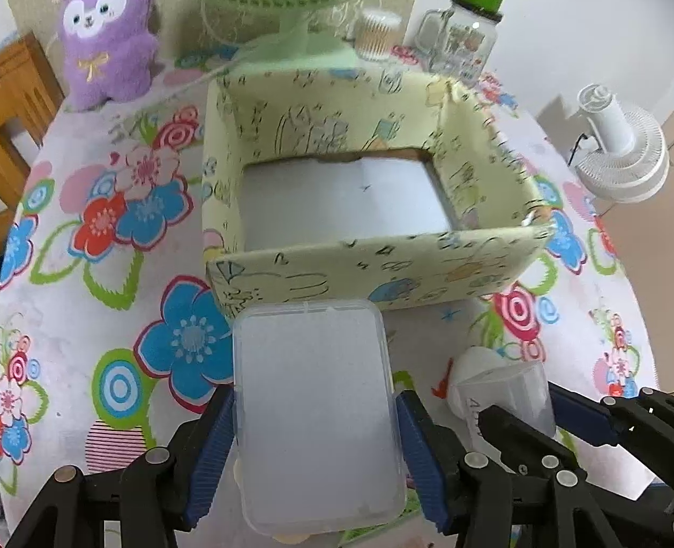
Q: Check whether point 327,379 lies at a greater depth than point 323,185. Reply YES or NO.
A: NO
Q: Is distance camera to point 107,298 smaller than 10 cm? Reply YES or NO.
A: NO
Q: In three-dimensional space, how far apart are point 107,298 and point 478,157? A rough figure will do.
A: Approx. 30 cm
Q: how far away is point 478,157 from the camera in this shot
A rough figure will do.
A: Approx. 22 cm
Q: In this picture, how far from the camera is point 192,231? A rough figure will do.
A: Approx. 24 cm
